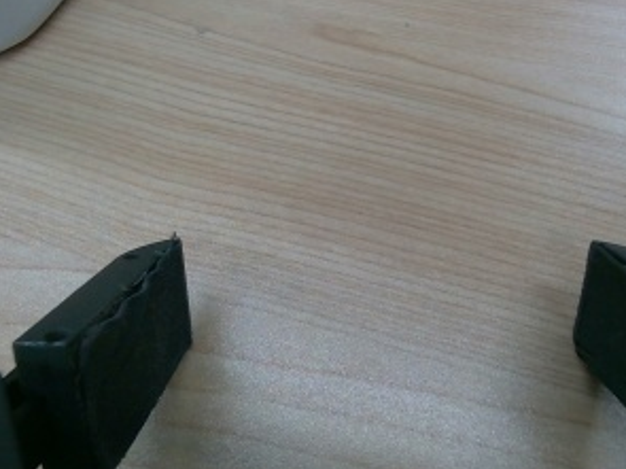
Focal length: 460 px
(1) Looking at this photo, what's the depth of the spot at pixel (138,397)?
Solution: 71 mm.
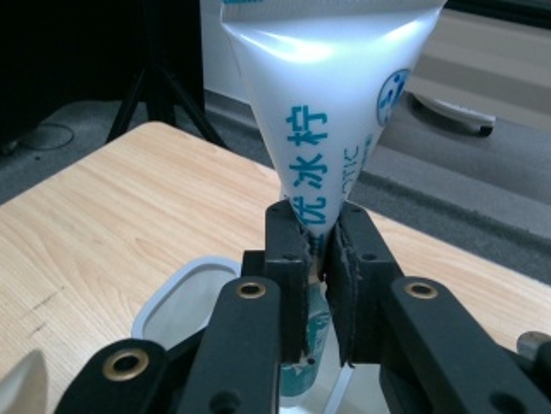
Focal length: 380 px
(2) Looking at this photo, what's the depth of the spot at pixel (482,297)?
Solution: 364 mm.
